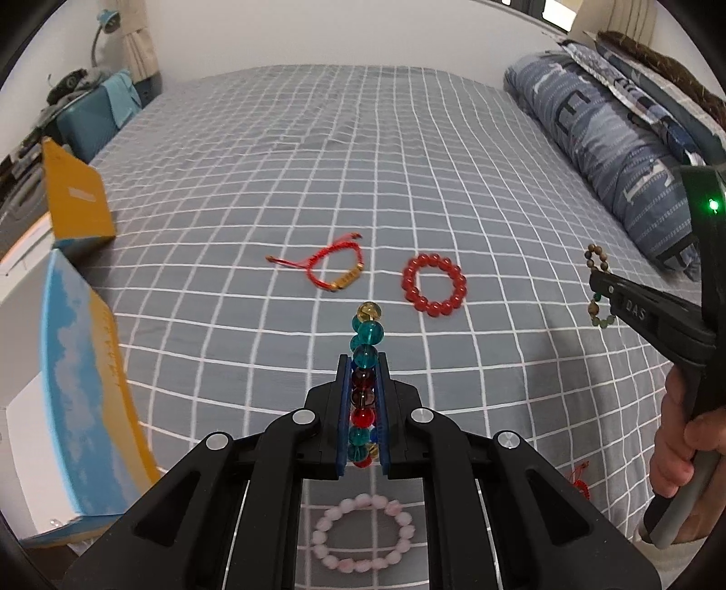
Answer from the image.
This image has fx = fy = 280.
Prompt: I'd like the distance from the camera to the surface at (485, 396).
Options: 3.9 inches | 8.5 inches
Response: 8.5 inches

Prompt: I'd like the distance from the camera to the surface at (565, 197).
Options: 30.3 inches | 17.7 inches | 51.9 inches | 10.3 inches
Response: 17.7 inches

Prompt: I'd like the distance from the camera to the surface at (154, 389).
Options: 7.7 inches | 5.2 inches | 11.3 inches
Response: 7.7 inches

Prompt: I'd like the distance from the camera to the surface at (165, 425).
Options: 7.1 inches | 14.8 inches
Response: 7.1 inches

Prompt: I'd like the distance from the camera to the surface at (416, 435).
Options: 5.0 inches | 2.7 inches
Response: 2.7 inches

